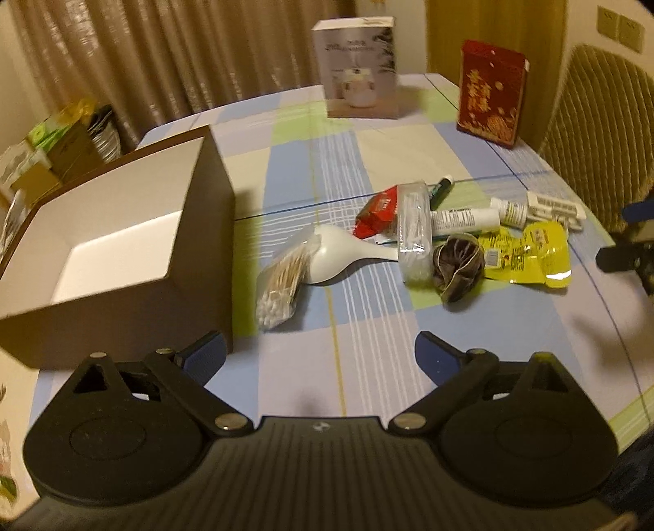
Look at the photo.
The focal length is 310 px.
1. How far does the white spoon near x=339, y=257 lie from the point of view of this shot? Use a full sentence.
The estimated depth of the white spoon near x=339, y=257 from the camera is 298 millimetres.
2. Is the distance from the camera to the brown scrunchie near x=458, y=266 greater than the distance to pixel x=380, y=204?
No.
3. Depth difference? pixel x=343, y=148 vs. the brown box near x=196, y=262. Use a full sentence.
From the camera, pixel x=343, y=148 is more distant than the brown box near x=196, y=262 by 241 millimetres.
